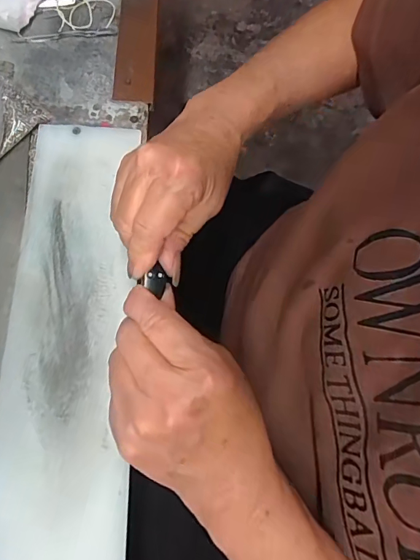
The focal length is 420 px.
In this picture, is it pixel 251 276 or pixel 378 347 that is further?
pixel 251 276

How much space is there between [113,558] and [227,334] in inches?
6.79

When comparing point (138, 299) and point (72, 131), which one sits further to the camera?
point (72, 131)

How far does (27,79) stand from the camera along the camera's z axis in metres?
0.345

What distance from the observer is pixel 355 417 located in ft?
0.859

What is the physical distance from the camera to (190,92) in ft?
3.441

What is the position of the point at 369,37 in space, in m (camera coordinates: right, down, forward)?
(0.107, -0.166, 0.273)

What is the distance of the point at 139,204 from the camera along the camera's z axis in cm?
22.9

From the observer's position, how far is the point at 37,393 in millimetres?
305

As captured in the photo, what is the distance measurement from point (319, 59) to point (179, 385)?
0.760ft

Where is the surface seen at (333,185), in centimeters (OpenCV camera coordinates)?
(7.6, -6.5, 28.2)

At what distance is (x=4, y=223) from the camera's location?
32.1 cm

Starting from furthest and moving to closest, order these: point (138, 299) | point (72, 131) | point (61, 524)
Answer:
point (72, 131), point (61, 524), point (138, 299)

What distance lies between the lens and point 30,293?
1.025 feet

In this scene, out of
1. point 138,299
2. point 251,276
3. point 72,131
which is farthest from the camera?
point 251,276

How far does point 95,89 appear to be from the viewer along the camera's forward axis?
35.5 cm

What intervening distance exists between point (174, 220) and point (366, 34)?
0.627ft

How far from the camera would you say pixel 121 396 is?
24.0 cm

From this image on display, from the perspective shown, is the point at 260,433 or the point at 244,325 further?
the point at 244,325

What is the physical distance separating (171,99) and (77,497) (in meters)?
0.961

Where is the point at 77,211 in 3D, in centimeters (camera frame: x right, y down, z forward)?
(-11.1, -5.7, 32.8)

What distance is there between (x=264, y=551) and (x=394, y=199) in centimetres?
18.3

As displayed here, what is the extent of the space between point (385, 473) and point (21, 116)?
337 millimetres
